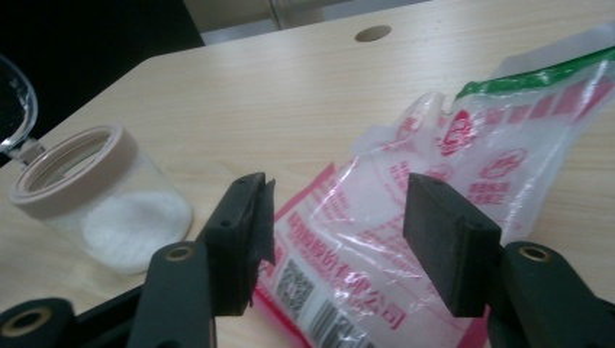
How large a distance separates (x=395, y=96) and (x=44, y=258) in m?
0.368

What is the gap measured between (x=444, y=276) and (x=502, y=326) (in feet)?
0.049

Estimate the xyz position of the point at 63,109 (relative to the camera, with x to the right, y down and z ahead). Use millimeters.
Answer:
(-766, -202, 984)

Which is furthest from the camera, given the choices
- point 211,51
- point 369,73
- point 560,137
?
point 211,51

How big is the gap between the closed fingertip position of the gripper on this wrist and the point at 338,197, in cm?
5.1

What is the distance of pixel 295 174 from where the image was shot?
271mm

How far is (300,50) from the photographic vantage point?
465mm

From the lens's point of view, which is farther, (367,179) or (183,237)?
(183,237)

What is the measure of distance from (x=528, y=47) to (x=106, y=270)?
431 millimetres

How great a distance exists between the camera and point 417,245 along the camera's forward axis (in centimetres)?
8.8

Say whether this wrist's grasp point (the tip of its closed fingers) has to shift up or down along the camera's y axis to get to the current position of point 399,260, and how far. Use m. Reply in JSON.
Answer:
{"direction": "down", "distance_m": 0.029}

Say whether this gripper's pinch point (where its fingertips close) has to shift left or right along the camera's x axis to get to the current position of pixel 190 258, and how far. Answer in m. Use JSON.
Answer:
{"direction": "left", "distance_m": 0.033}

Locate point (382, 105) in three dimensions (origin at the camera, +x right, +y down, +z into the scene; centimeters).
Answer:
(7.3, -6.7, 30.6)

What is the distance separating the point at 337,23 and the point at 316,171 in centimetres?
33.3

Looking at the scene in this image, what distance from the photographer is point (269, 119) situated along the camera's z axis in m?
0.349

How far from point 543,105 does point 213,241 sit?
0.394 ft

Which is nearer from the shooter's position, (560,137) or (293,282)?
(560,137)

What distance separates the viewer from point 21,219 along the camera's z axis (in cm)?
35.7

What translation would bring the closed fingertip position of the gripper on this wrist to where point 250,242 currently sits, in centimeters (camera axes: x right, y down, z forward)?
(-2.3, 1.1, -3.3)

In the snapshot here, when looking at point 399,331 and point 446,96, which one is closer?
point 399,331

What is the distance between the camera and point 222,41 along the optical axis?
1.982 meters

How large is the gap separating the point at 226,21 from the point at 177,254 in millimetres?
2085

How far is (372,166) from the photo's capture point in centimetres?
16.8

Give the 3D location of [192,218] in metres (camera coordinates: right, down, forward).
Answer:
(-0.099, 0.038, 0.271)

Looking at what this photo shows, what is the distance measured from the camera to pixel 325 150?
0.283 meters

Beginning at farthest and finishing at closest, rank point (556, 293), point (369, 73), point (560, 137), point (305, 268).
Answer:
point (369, 73)
point (305, 268)
point (560, 137)
point (556, 293)

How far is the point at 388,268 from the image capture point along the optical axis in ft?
0.414
